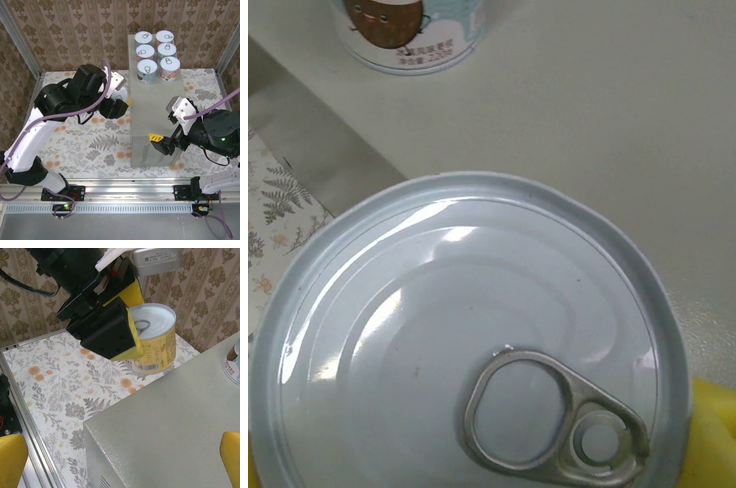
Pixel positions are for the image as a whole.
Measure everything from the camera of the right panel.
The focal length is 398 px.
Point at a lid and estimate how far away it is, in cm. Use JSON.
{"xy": [468, 335], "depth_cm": 7.1}
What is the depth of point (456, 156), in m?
0.17
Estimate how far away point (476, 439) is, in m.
0.07
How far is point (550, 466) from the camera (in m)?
0.07
